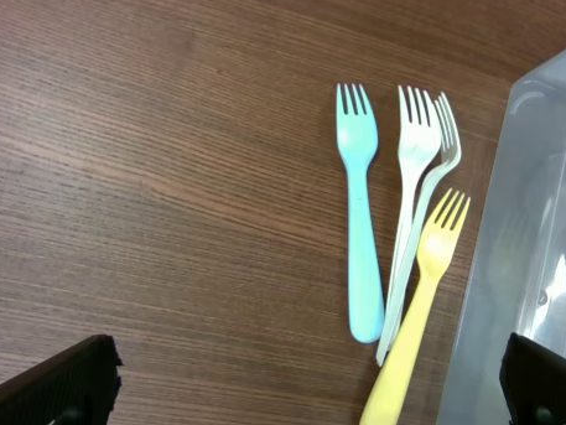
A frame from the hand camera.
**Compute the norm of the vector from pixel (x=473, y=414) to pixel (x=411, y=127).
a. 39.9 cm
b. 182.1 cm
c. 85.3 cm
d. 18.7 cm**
d. 18.7 cm

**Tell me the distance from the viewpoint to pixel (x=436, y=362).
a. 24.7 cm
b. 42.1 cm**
a. 24.7 cm

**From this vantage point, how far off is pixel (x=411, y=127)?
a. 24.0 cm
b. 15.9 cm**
a. 24.0 cm

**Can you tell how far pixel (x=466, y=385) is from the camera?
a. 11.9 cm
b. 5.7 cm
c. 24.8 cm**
c. 24.8 cm

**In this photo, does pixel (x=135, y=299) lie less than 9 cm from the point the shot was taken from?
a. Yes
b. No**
b. No

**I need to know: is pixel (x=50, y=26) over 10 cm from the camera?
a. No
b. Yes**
b. Yes

